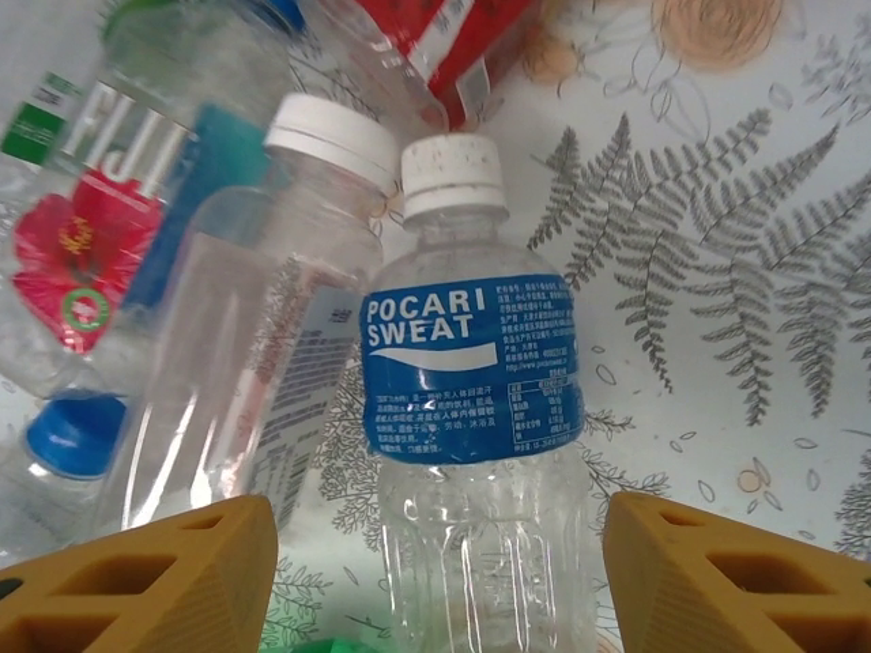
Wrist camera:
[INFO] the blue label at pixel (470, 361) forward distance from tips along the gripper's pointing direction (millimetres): 45
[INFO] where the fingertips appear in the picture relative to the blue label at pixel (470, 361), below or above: below
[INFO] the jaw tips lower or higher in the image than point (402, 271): lower
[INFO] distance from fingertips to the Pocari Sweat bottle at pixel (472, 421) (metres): 0.040
